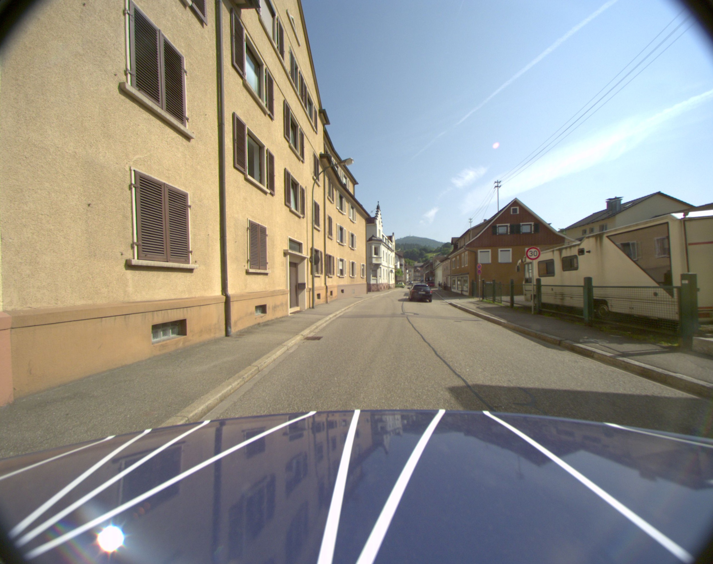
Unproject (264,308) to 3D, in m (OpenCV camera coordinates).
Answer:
(-3.21, 0.81, 8.63)

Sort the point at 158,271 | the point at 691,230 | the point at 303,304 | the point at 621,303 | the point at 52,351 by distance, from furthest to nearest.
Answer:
the point at 303,304 > the point at 621,303 > the point at 691,230 > the point at 158,271 > the point at 52,351

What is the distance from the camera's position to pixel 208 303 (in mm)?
6070

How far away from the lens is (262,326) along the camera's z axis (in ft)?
27.5

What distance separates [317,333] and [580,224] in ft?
144

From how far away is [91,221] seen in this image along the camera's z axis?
145 inches

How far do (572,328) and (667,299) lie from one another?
7.45ft

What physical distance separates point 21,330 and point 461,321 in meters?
11.8

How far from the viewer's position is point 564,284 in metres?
11.0

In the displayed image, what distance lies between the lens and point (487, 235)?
25274 mm

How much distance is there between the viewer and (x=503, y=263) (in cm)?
2498

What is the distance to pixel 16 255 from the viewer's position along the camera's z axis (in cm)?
295

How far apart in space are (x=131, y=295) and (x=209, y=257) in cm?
205

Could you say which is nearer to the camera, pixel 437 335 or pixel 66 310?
pixel 66 310

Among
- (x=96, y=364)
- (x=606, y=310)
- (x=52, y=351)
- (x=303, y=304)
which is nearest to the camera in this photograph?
(x=52, y=351)

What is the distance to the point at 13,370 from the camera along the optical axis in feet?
9.36

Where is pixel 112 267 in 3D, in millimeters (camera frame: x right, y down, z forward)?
(-3878, -270, 3948)

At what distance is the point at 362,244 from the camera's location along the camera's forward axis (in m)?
29.2

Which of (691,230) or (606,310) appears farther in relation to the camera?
(606,310)

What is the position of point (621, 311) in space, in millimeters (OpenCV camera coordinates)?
(8587, 853, 8168)

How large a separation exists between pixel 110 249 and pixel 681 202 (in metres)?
49.9

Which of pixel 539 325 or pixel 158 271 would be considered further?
pixel 539 325

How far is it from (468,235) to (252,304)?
1125 inches
